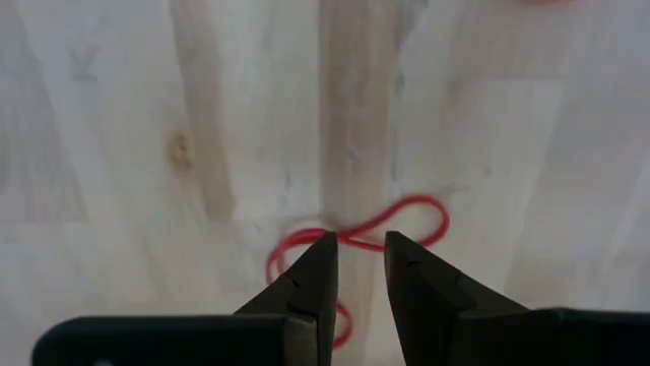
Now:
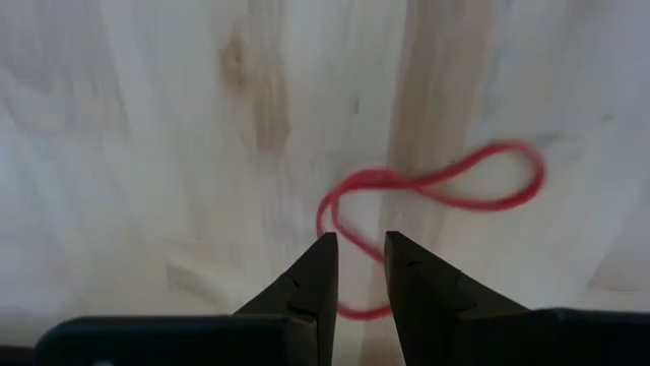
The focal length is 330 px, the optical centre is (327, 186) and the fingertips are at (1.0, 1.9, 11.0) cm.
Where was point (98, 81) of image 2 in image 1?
[52, 172]
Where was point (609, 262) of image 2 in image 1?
[515, 281]
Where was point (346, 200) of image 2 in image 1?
[289, 255]
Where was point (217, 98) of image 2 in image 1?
[167, 180]
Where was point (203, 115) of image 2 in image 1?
[154, 195]
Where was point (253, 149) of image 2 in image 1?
[203, 220]
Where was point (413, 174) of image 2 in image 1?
[344, 227]
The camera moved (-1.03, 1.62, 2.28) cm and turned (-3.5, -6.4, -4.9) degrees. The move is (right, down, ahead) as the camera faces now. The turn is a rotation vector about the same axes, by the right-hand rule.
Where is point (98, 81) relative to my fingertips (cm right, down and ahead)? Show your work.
In image 1: (52, 172)
Lens distortion: small
With the camera's turn undone = (52, 172) rotated by (3.5, 6.4, 4.9) degrees = (111, 133)
Disparity in y = 133 − 81 = 52 px
Pixels from centre = 133 − 186 = -53 px
Depth = (focal length × move down − pixels from centre × move ahead) ÷ disparity = (330 × 1.62 − (-53) × 2.28) ÷ 52 = (534.6 − (-120.84)) ÷ 52 = 655.44 ÷ 52 = 12.6 cm
Right of the camera ≈ -8.9 cm
Down from the camera ≈ -4.1 cm
Offset = (right, down, depth) − fingertips = (-8.9, -4.1, 12.6) − (1.0, 1.9, 11.0) = (-9.9, -6.0, 1.6) cm
If I closed now, would that point be between the fingertips? no
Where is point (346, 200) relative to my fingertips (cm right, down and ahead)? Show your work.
In image 1: (289, 255)
Lens distortion: small
With the camera's turn undone = (289, 255) rotated by (3.5, 6.4, 4.9) degrees = (321, 232)
Disparity in y = 232 − 200 = 32 px
Pixels from centre = 232 − 186 = 46 px
Depth = (focal length × move down − pixels from centre × move ahead) ÷ disparity = (330 × 1.62 − 46 × 2.28) ÷ 32 = (534.6 − 104.88) ÷ 32 = 429.72 ÷ 32 = 13.4 cm
Right of the camera = (x − centre x) × depth ÷ focal length = (346 − 327) × 13.4 ÷ 330 = 0.8 cm
Down from the camera = (y − centre y) × depth ÷ focal length = (200 − 186) × 13.4 ÷ 330 = 0.6 cm
Offset = (right, down, depth) − fingertips = (0.8, 0.6, 13.4) − (1.0, 1.9, 11.0) = (-0.2, -1.3, 2.4) cm
If I closed now, would that point be between the fingertips? no
